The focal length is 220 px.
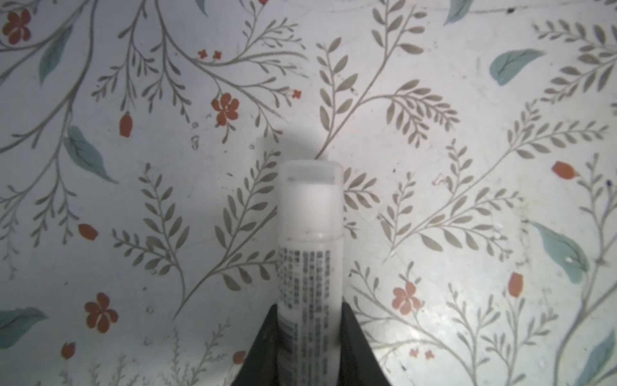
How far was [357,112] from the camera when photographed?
3.82 inches

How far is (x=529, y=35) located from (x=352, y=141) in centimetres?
8.7

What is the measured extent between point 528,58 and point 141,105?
17.4 cm

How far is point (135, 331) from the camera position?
0.102 m

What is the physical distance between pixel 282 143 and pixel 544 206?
0.118 metres

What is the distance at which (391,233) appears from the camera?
9.7cm

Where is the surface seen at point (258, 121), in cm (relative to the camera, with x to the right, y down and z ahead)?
(-2.3, -3.1, 9.9)

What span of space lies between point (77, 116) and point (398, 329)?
0.175 metres

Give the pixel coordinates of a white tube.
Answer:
(308, 214)

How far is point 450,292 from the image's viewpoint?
96 millimetres

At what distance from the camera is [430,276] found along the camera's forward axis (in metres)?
0.097

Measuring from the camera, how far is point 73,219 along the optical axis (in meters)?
0.103

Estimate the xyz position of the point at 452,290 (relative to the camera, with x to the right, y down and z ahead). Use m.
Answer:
(0.064, 0.041, 0.096)

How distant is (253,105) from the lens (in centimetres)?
9.9

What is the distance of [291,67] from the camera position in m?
0.098
